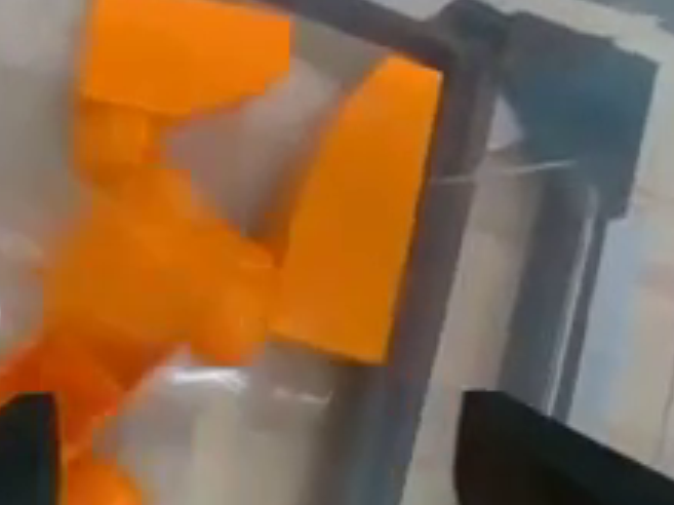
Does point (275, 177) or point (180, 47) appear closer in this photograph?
point (180, 47)

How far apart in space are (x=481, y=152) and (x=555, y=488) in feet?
0.879

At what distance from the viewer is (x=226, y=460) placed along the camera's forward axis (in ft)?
1.064

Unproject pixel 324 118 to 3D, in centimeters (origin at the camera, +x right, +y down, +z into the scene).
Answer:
(-0.5, -4.5, 34.2)

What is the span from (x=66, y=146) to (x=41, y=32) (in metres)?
0.038

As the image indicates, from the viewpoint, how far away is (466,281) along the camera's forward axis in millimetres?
350

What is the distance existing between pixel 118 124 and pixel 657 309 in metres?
0.200

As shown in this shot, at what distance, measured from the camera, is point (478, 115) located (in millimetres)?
346

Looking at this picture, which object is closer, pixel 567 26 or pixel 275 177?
pixel 567 26

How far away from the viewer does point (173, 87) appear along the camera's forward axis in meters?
0.296

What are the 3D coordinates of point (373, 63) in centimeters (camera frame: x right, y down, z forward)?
(1.1, -6.3, 34.1)

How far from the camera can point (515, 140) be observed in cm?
35.6

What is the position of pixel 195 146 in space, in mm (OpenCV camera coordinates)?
(-47, -35, 325)

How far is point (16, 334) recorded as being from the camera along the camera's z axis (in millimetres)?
303

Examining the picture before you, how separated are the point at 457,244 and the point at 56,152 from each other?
0.136 m

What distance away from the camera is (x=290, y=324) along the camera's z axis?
0.308 metres

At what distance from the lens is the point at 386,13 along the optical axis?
1.041 ft

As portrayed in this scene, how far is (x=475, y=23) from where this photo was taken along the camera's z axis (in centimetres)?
31.6

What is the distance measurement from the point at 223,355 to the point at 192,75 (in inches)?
3.30

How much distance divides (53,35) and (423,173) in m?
0.128
